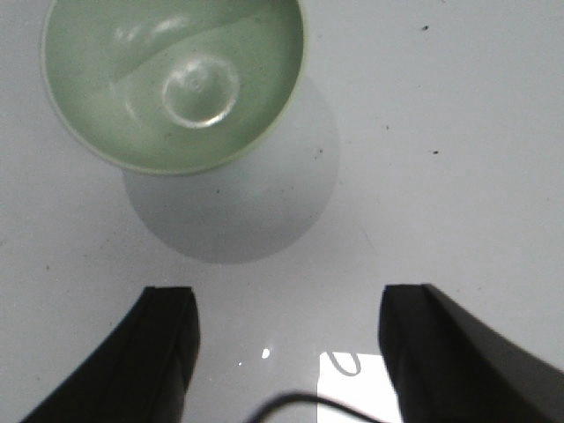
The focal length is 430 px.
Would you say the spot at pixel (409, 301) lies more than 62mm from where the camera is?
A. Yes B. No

A

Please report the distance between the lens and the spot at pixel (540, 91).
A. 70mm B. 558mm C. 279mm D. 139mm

C

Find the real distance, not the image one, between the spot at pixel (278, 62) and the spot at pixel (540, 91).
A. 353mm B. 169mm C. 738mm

B

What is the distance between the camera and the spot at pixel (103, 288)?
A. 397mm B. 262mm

B

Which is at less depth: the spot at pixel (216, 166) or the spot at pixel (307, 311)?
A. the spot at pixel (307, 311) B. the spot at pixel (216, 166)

B

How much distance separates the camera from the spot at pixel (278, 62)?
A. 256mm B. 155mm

A

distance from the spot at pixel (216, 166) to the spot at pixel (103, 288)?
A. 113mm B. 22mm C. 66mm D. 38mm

A

